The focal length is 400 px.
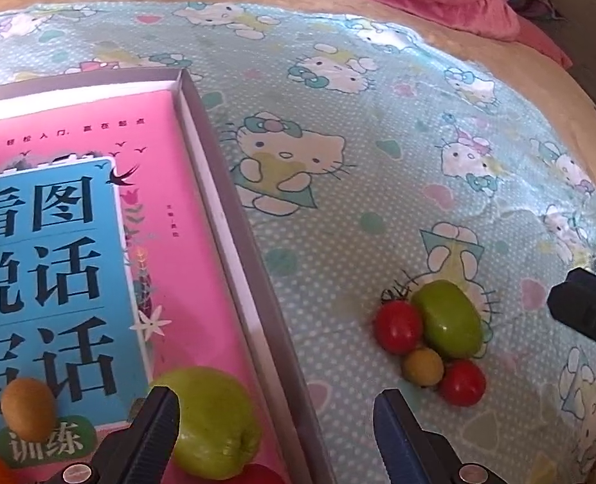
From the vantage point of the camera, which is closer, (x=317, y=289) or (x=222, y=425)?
(x=222, y=425)

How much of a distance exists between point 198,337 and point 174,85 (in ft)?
0.63

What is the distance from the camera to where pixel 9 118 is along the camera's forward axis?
0.22m

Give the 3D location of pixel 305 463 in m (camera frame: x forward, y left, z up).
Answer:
(0.149, -0.004, -0.093)

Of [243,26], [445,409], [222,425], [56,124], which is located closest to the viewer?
[222,425]

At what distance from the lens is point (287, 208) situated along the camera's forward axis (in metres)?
0.26

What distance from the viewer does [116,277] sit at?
0.615 feet

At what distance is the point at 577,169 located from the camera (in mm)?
494

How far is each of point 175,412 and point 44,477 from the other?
0.09m

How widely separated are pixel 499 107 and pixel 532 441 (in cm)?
49.3

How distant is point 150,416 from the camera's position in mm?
91

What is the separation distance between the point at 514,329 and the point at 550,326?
0.140ft

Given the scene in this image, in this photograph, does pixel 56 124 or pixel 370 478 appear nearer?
pixel 370 478

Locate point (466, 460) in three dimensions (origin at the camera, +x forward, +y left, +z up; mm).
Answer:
(191, -101, -124)

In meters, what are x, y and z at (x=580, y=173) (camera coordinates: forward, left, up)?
(0.493, -0.432, 0.120)

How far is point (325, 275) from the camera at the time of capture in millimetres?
239

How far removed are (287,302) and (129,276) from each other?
87 mm

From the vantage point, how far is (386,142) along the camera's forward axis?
13.90 inches

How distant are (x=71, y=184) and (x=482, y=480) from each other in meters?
0.25

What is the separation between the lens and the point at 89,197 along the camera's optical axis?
0.21 metres

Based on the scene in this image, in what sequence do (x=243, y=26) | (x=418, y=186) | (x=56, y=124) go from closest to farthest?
1. (x=56, y=124)
2. (x=418, y=186)
3. (x=243, y=26)

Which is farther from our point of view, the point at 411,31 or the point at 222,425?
the point at 411,31

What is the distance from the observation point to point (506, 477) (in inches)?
7.39
